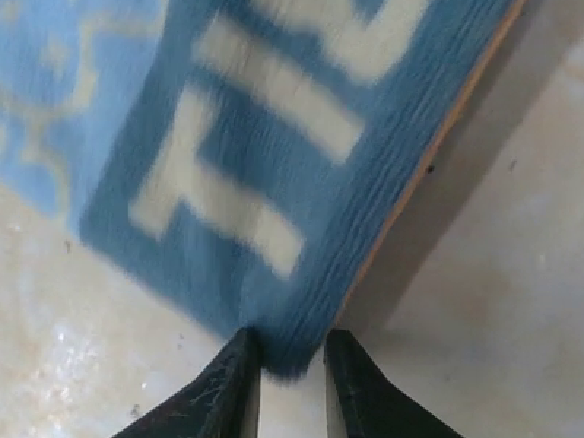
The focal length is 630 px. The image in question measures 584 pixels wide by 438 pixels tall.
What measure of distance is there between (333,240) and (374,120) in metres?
0.028

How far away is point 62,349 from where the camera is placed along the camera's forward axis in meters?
0.182

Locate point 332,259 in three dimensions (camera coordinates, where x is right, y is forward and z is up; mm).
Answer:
(9, 143, -9)

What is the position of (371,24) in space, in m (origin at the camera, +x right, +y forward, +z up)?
(0.016, 0.130, 0.039)

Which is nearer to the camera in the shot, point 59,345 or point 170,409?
point 170,409

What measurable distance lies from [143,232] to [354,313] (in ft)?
0.186

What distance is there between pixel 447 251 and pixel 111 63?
9.0 cm

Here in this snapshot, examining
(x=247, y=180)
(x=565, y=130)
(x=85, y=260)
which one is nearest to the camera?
(x=565, y=130)

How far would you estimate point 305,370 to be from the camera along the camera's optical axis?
15.3cm

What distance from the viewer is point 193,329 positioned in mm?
165

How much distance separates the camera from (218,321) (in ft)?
0.519

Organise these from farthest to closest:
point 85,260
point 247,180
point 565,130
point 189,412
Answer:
point 85,260
point 247,180
point 565,130
point 189,412

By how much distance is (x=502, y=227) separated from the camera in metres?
0.132

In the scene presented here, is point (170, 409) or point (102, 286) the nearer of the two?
point (170, 409)

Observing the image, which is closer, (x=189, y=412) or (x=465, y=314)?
(x=189, y=412)

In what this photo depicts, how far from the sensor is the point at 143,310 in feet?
0.555

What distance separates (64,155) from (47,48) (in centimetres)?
2.7

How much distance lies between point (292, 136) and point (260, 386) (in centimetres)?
6.5

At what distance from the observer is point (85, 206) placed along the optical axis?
167 mm

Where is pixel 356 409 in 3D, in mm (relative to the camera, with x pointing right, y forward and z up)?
(10, 95, -29)

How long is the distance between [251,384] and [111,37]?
0.087 metres

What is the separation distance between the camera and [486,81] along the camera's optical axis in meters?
0.128

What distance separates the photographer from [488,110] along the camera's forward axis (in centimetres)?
12.9
